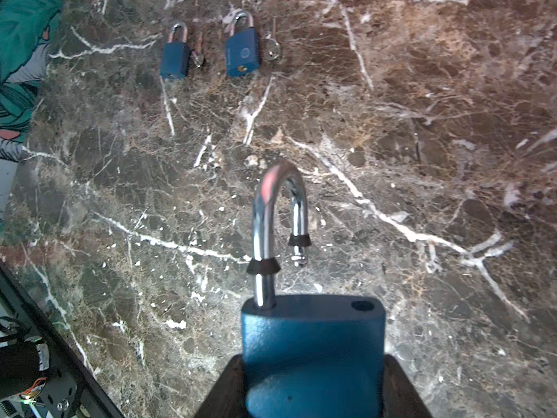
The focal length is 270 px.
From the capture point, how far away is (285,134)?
26.7 cm

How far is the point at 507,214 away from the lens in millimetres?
169

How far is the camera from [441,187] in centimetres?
19.2

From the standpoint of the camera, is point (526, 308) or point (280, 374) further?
point (526, 308)

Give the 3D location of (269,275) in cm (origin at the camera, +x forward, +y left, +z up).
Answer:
(8.2, 0.2, -1.9)

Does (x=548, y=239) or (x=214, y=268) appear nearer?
(x=548, y=239)

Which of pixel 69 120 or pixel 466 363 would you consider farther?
pixel 69 120

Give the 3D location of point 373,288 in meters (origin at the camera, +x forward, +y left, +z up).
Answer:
(0.211, -0.079, -0.061)

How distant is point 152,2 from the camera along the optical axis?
1.290ft

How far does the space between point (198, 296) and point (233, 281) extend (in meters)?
0.051

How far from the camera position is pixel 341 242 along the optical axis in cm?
22.8

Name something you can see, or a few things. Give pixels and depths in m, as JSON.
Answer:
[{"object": "tabletop", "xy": [510, 134], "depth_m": 0.173}]

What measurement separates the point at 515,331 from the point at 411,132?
15.1cm

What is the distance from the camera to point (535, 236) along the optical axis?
0.160 m

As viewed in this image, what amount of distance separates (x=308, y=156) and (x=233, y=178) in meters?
0.088

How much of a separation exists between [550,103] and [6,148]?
81.0cm

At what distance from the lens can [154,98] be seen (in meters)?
0.374

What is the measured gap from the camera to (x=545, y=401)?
14.9cm
